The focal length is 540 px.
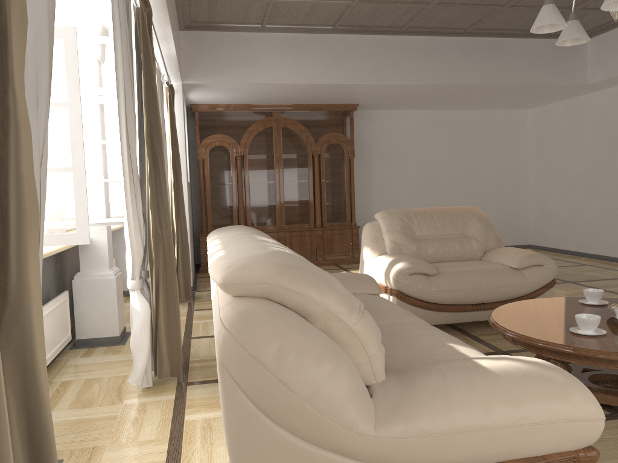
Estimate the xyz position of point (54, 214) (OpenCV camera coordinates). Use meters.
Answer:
(-1.85, -0.12, 3.88)

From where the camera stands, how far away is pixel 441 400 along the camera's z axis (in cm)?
138

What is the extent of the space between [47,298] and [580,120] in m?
7.22

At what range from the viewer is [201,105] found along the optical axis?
7215 mm

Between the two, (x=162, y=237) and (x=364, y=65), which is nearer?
(x=162, y=237)

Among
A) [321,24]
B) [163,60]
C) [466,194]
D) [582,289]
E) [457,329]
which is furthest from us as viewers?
[466,194]

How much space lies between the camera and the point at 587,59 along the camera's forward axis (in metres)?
6.74

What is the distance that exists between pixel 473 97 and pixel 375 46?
1964 millimetres

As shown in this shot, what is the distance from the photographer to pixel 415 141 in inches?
334

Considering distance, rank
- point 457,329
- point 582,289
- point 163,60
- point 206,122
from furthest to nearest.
point 206,122
point 582,289
point 163,60
point 457,329

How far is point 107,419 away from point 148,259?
3.14 feet

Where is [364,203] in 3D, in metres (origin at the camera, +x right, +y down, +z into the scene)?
(0.87, -0.44, 8.38)

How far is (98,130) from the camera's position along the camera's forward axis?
12.7 ft

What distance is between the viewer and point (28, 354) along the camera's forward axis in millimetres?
868

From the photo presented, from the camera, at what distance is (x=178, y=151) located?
5271 millimetres

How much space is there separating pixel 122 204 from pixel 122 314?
1970mm

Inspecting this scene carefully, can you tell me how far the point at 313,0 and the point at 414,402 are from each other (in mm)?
4583

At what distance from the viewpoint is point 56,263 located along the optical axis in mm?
3884

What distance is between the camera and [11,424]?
2.78 feet

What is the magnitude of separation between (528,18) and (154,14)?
14.0 feet

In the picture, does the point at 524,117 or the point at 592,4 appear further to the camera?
the point at 524,117

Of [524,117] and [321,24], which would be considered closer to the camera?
[321,24]

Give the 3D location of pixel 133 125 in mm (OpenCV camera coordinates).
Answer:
(-875, -530, 2662)
